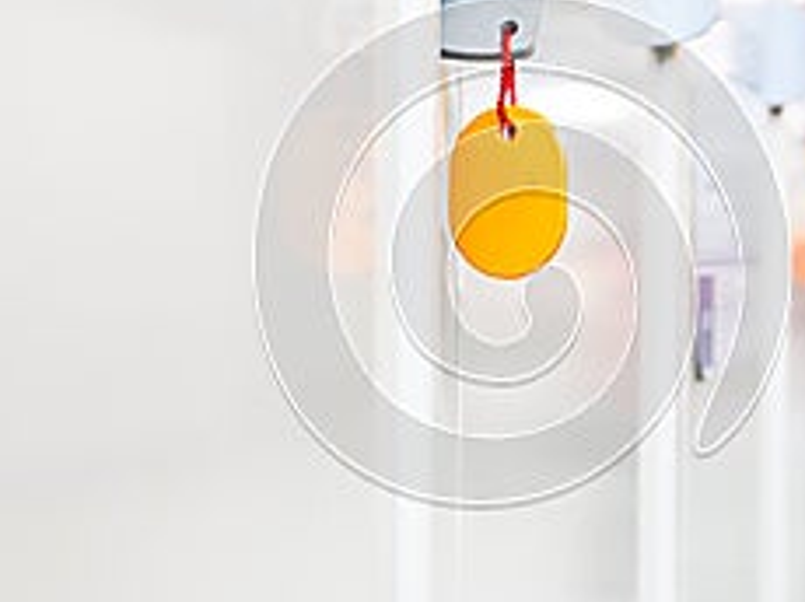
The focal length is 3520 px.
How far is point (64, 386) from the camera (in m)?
1.008
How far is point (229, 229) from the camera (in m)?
1.081
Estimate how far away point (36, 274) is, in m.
0.998
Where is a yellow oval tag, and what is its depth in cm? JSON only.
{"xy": [509, 194], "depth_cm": 120.3}
